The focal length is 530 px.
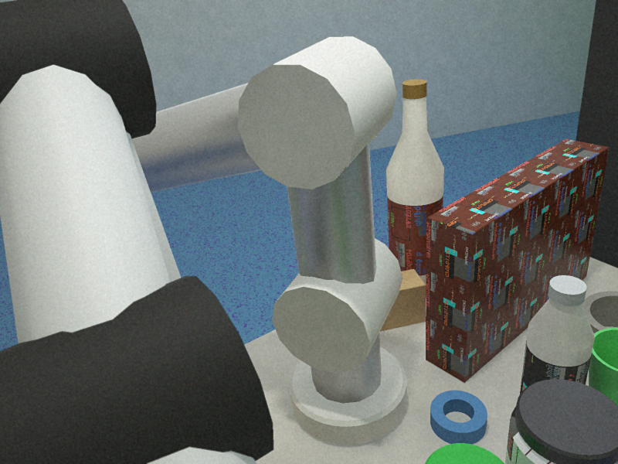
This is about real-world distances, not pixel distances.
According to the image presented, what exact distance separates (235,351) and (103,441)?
6.2 cm

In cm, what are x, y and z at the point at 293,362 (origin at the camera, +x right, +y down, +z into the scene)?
(-2.0, 16.6, 67.9)

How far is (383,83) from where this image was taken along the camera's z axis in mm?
449

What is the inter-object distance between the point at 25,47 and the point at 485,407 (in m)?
0.52

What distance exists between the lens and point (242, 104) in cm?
42.0

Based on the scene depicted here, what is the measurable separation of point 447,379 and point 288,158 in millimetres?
356

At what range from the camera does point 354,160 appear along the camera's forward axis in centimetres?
44.3

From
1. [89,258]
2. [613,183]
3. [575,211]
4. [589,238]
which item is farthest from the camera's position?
[613,183]

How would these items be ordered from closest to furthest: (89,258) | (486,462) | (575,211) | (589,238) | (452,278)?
(89,258) < (486,462) < (452,278) < (575,211) < (589,238)

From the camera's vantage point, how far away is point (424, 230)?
0.72 meters

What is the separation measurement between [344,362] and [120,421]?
1.061 feet

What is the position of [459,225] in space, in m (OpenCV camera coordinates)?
(0.153, -0.007, 0.542)

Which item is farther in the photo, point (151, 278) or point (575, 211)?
point (575, 211)

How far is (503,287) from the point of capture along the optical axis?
607 millimetres

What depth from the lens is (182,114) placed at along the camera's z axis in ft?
1.60

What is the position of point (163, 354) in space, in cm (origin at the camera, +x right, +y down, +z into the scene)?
(-6.1, 5.2, 22.5)

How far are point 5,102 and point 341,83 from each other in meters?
0.22

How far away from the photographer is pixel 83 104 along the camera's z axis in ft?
1.01

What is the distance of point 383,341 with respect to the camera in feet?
2.29

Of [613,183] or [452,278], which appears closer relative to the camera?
[452,278]

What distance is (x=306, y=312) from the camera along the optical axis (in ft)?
1.64

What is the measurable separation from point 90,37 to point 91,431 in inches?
9.18

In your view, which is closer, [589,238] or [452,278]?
[452,278]
